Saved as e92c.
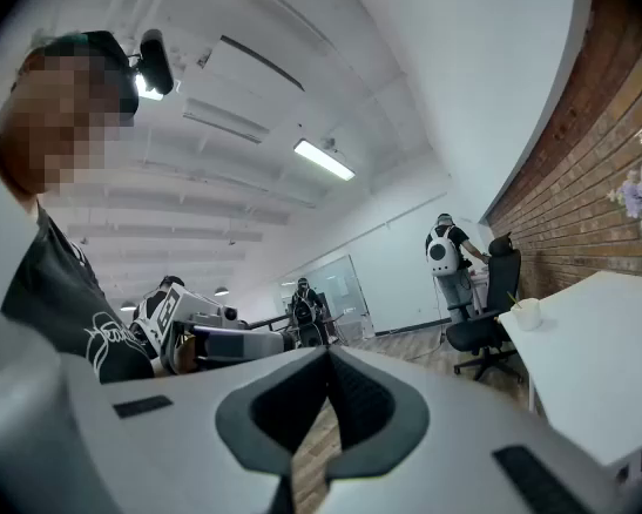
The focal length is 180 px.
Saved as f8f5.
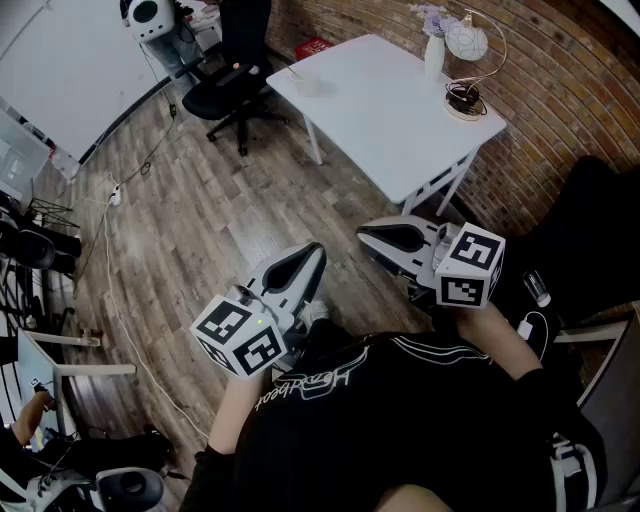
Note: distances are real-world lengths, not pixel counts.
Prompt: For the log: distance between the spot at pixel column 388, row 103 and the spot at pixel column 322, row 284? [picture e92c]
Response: Approximately 3.86 meters

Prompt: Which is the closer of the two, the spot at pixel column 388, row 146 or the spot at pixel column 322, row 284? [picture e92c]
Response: The spot at pixel column 388, row 146

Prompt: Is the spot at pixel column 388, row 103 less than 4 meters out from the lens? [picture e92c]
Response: Yes

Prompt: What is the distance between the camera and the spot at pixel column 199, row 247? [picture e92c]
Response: Approximately 4.51 meters

